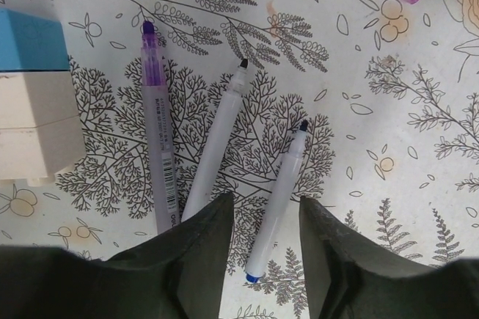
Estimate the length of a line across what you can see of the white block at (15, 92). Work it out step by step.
Physical size ~ 1.9 cm
Edge pixels: (14, 72), (17, 127)
Apparent size = sqrt((17 - 14)**2 + (127 - 72)**2) = 55 px
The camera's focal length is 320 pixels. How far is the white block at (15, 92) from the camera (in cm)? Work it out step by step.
Distance = focal length * physical size / apparent size = 320 * 1.9 / 55 = 11.1 cm
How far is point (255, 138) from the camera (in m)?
0.151
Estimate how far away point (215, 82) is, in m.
0.142
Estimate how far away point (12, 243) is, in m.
0.157
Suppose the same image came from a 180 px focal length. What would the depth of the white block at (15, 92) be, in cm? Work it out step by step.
Distance = focal length * physical size / apparent size = 180 * 1.9 / 55 = 6.2 cm
